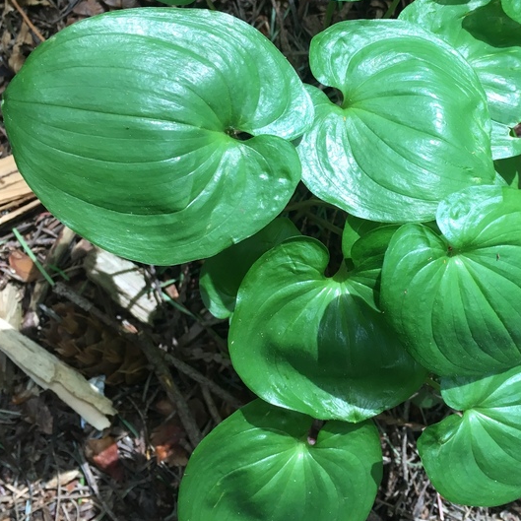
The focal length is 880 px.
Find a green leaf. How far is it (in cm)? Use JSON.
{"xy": [157, 132], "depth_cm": 29.5}
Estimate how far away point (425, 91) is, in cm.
32.0
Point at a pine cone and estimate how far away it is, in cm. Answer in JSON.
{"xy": [94, 347], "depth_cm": 40.6}
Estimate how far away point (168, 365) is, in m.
0.411
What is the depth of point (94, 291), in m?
0.413
